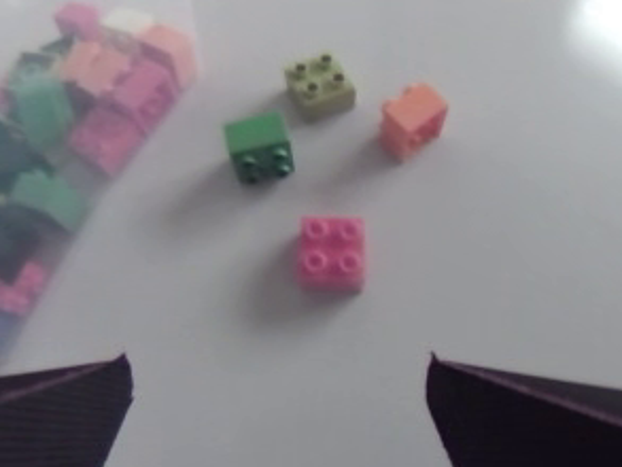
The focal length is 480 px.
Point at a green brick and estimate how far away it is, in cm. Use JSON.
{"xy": [262, 147], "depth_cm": 23.6}
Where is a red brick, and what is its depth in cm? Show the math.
Location: (332, 253)
Endpoints: (330, 217), (330, 291)
Apparent span = 291 - 217 = 74 px
Real span ≈ 3.6 cm
Distance from the camera = focal length · real span / apparent span = 480 · 3.6 / 74 = 23.4 cm
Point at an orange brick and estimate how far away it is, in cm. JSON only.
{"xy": [410, 117], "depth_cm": 23.3}
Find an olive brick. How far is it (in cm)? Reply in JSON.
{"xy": [319, 85], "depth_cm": 25.5}
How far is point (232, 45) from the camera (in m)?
0.302
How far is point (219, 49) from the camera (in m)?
0.302
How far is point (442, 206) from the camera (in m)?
0.248
